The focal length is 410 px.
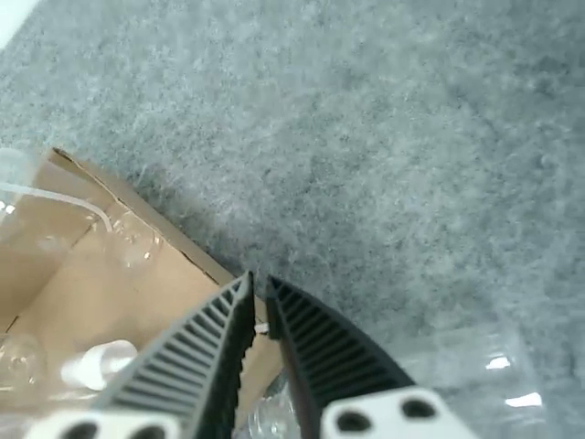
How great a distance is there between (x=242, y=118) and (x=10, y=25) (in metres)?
0.202

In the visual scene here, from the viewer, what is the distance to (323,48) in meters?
0.219

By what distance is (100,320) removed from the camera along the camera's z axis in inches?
9.00

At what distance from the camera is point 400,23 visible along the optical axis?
210 mm

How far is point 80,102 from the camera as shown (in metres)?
0.256

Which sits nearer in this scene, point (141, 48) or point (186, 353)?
point (186, 353)

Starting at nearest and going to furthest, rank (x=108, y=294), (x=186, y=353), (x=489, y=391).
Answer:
(x=186, y=353), (x=489, y=391), (x=108, y=294)

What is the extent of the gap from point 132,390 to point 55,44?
0.890ft

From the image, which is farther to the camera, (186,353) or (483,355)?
(483,355)

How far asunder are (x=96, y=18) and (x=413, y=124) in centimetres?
21.2

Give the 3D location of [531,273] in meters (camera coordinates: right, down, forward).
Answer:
(0.102, 0.022, 0.175)

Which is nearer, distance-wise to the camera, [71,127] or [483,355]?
[483,355]

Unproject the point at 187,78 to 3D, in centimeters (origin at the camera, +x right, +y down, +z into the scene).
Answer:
(-5.9, -8.2, 23.7)

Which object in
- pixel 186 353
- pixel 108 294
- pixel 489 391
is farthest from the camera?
pixel 108 294

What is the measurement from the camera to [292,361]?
0.094m

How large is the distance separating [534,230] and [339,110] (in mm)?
106

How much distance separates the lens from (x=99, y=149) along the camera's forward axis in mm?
247

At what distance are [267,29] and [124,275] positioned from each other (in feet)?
0.516

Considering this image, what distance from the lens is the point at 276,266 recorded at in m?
0.205

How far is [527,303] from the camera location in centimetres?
17.3

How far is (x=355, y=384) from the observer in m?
0.084

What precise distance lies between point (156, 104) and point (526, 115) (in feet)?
0.631

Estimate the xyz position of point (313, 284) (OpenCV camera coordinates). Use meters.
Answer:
(0.011, 0.030, 0.198)
